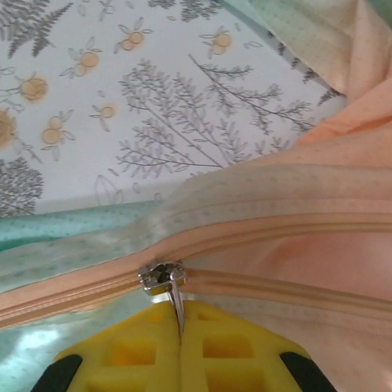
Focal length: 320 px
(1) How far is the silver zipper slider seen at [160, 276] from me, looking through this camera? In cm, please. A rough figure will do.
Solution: About 9 centimetres from the camera.
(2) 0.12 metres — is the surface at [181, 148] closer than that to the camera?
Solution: nope
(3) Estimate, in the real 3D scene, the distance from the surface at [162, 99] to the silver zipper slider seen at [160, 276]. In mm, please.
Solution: roughly 156 millimetres
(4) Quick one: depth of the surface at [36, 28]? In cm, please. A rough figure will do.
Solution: Its depth is about 23 centimetres.
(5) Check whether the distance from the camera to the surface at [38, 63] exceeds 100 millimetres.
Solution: yep
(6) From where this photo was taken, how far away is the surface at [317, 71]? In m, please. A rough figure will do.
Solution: 0.21 metres or so.
